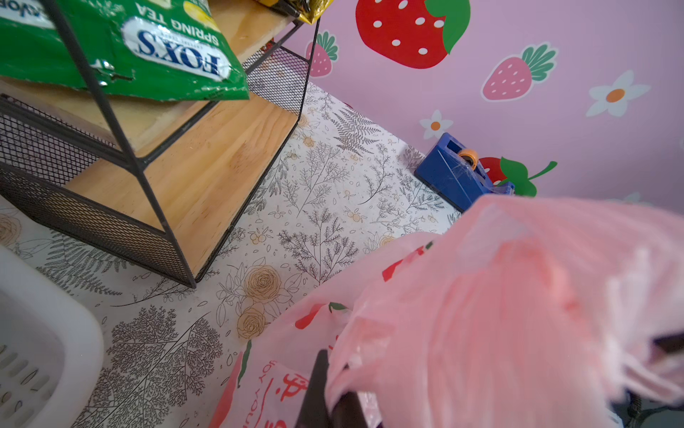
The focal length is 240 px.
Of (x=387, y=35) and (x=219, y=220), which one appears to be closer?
(x=219, y=220)

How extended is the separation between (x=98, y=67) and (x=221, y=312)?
19.7 centimetres

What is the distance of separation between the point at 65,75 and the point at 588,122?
0.624 meters

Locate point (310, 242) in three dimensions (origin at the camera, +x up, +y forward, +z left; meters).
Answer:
(-0.021, 0.306, 0.028)

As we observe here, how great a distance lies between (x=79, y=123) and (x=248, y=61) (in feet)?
0.385

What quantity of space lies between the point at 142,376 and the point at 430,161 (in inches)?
17.64

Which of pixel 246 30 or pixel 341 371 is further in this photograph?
pixel 246 30

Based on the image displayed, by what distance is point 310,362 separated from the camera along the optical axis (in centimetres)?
14.2

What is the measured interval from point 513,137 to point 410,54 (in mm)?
244

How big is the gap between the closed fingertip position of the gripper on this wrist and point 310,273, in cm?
19.4

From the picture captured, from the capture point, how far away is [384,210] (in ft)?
1.233

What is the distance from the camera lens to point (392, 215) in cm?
37.7

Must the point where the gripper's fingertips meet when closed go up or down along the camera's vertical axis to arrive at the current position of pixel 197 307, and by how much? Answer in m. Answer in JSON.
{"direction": "down", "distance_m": 0.024}

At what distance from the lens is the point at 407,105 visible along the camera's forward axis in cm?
49.7

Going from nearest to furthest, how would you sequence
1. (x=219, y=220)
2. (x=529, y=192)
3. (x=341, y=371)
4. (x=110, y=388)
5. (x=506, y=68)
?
(x=341, y=371), (x=110, y=388), (x=219, y=220), (x=506, y=68), (x=529, y=192)

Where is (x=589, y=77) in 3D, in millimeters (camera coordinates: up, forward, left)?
(208, 361, -389)

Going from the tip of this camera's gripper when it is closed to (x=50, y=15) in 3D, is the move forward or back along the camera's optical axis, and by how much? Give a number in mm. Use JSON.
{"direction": "back", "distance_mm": 28}

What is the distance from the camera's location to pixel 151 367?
20.1 cm

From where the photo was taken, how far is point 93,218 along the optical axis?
17.4cm

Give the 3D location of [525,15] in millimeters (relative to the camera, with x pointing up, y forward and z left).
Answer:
(284, 347, -282)

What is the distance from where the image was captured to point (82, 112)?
0.108 m

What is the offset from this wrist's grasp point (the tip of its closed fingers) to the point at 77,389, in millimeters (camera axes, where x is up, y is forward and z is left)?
(-20, 16, 117)

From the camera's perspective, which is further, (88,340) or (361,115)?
(361,115)

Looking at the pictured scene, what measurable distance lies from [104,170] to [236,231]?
0.146m

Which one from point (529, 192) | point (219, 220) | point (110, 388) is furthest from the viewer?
point (529, 192)

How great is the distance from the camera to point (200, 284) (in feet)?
0.796

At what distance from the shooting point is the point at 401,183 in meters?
0.421
